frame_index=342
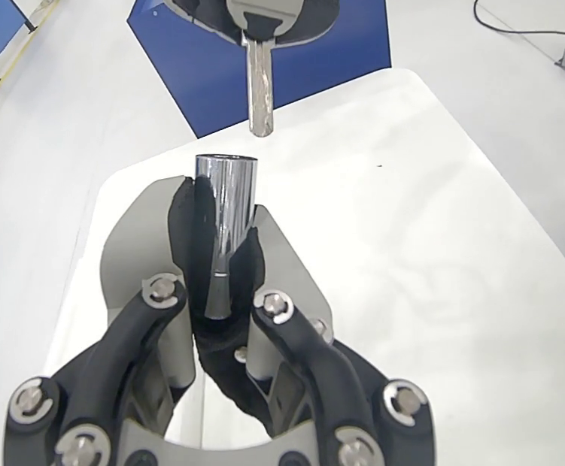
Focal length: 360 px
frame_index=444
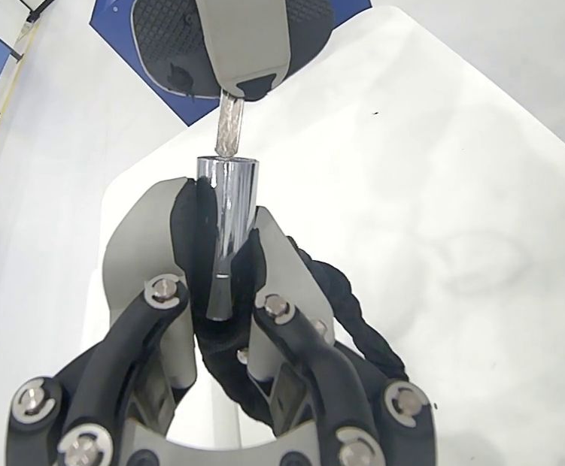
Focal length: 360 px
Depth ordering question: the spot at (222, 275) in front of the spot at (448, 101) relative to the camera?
Yes.
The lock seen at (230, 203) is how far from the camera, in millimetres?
106
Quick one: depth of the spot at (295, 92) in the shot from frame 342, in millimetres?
690
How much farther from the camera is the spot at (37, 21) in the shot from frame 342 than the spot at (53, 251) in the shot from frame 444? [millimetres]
2556
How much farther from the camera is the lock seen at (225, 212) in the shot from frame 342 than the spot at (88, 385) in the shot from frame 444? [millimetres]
46
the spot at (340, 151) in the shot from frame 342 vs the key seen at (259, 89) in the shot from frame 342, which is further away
spot at (340, 151) in the shot from frame 342
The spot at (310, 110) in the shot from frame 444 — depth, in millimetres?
519
